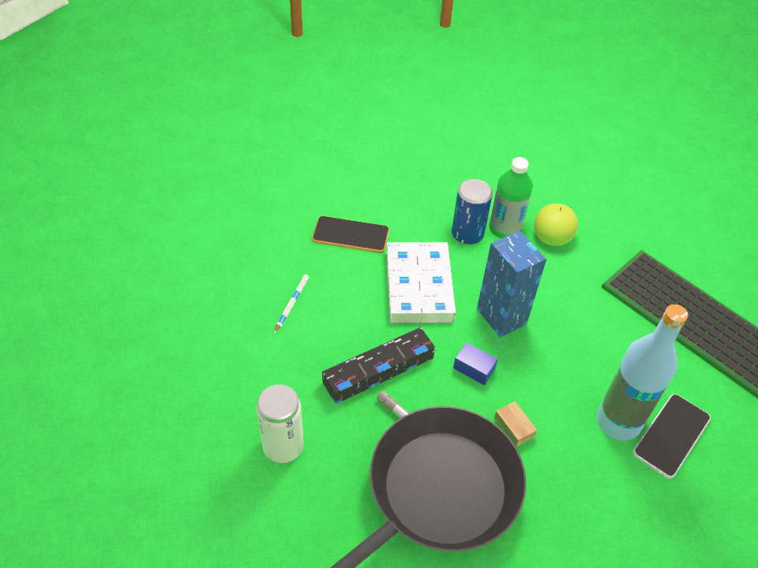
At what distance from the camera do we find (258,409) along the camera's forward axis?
1190 mm

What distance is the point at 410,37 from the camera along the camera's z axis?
2.029 m

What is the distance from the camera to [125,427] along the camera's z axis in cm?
131.4

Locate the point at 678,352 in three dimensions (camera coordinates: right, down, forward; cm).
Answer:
(53.9, 12.3, 144.8)

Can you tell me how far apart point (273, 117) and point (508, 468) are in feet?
3.179

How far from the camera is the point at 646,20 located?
83.30 inches

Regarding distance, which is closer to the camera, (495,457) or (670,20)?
(495,457)

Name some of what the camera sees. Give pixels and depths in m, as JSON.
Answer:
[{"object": "battery", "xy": [392, 405], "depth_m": 1.338}, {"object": "bottle", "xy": [642, 378], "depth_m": 1.194}]

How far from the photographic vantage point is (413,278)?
149.6 cm

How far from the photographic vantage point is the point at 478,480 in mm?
1274

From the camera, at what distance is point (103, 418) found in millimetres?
1323

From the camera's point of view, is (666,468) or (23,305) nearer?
(666,468)

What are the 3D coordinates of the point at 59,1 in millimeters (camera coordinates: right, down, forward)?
(-805, -714, 2031)

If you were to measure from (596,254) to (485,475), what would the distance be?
1.781 feet

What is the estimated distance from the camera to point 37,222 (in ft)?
5.215

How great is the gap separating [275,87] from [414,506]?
1069 mm

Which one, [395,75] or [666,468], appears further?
[395,75]

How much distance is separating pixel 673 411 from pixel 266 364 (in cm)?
69.9
